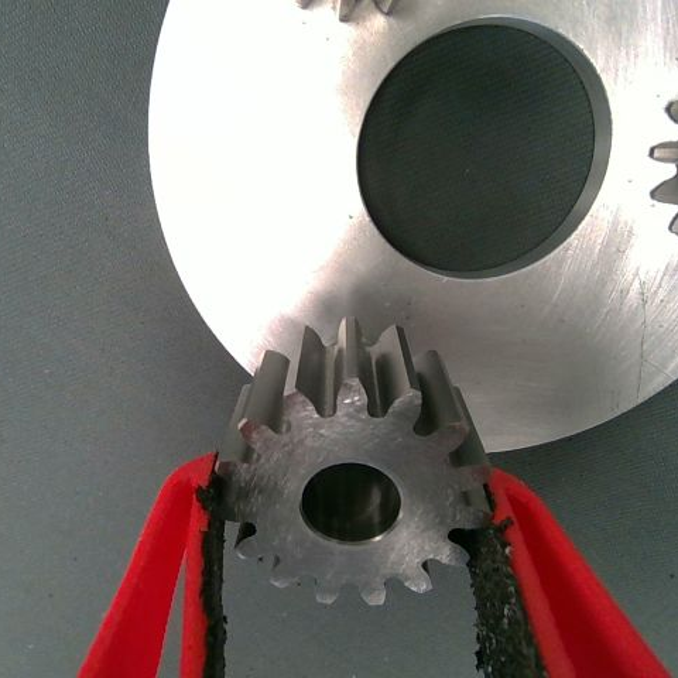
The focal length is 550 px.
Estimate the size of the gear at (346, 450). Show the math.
Real span ≈ 4.6 cm
Opposite edges: (313, 331), (385, 588)
Span in the image = √((385 − 313)² + (588 − 331)²) = 267 px
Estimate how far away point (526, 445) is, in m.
0.130
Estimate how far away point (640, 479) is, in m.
0.139
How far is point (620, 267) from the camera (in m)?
0.114
